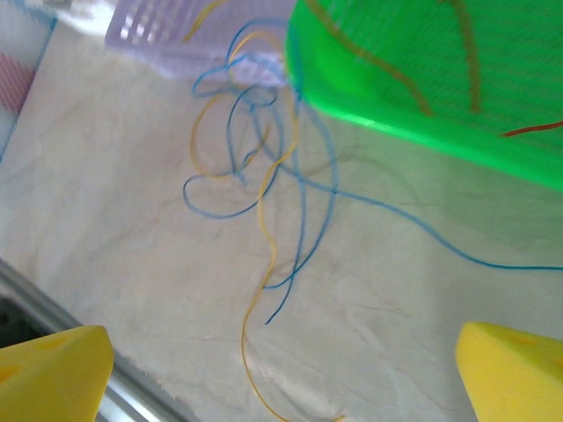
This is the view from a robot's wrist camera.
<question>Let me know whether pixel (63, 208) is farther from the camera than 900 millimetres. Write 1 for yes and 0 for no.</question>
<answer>0</answer>
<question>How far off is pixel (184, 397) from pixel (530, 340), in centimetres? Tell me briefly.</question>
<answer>The estimated distance from pixel (184, 397) to pixel (530, 340) is 32.3 centimetres.</answer>
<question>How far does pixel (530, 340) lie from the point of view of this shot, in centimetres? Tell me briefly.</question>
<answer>Pixel (530, 340) is at a depth of 7.7 centimetres.</answer>
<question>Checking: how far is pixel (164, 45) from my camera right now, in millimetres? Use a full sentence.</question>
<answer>Relative to the camera, pixel (164, 45) sits at a depth of 322 millimetres.</answer>
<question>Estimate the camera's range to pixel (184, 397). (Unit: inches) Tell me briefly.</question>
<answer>The camera sees pixel (184, 397) at a depth of 12.8 inches.</answer>
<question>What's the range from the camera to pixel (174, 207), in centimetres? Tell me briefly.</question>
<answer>The distance between the lens and pixel (174, 207) is 38.4 centimetres.</answer>
